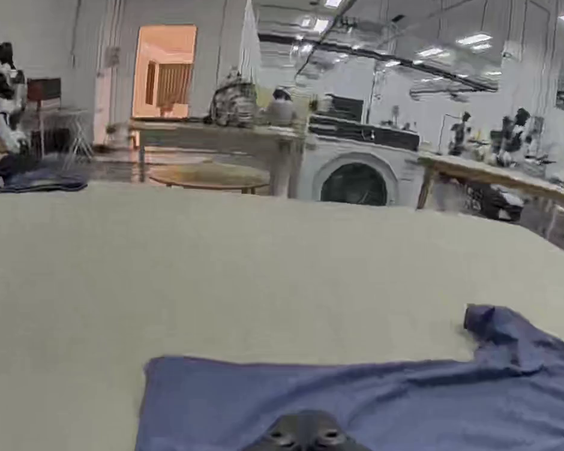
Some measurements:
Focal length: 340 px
Q1. Can you tell how far pixel [128, 24] is from the camera? I need it in centimeters. Just the number.
A1. 544

Q2. closest to cam between pixel [131, 18] and pixel [357, 227]?
A2. pixel [357, 227]

Q3. What depth would a depth sensor at the camera report for pixel [522, 9]? I need it in centimeters. Just the number.
A3. 488

